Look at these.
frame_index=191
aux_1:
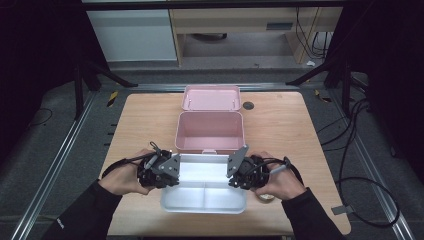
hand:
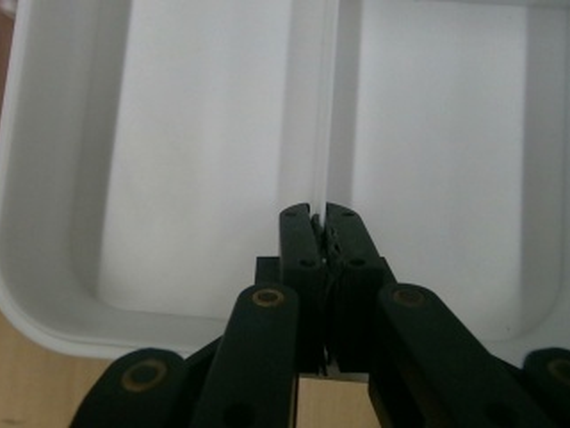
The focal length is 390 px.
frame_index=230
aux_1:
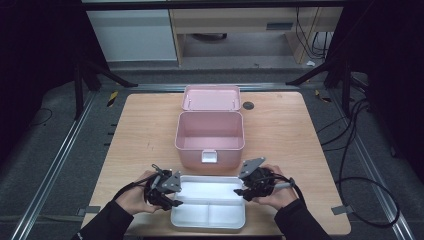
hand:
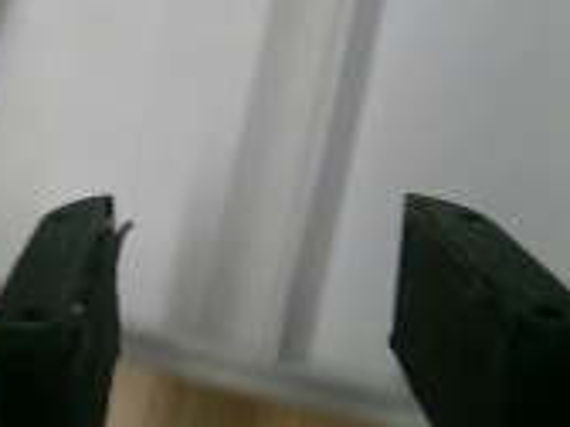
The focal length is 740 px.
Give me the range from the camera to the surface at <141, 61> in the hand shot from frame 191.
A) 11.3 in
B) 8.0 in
B
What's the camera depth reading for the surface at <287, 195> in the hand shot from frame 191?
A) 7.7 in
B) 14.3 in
A
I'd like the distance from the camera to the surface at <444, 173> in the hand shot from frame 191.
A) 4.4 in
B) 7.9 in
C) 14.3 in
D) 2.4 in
B
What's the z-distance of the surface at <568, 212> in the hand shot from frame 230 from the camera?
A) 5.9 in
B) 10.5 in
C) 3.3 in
A
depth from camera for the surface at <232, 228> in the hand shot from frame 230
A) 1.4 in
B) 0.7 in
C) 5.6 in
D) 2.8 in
C
